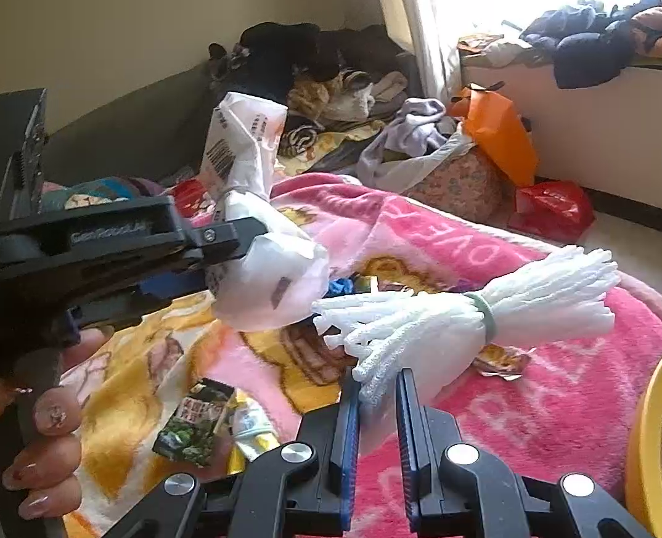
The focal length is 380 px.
depth reading for point <527, 411>	21.4 cm
point <630, 146> camera distance	102.5 cm
viewer distance to point <581, 8>	97.2 cm
farther object (point <190, 431> | point <640, 385>)	point <190, 431>
point <621, 243> z distance from camera	108.9 cm
camera range to point <179, 71>	202.2 cm
direct distance point <179, 71>–point <190, 431>	239.0 cm
